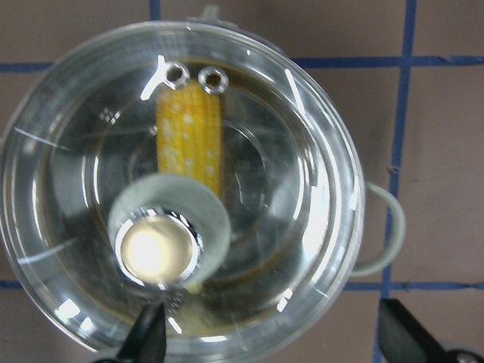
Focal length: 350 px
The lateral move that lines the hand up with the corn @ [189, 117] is 5.2 centimeters left.
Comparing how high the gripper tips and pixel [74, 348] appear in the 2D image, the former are higher.
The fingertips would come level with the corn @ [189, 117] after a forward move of 10.9 centimeters.
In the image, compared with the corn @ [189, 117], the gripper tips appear lower.
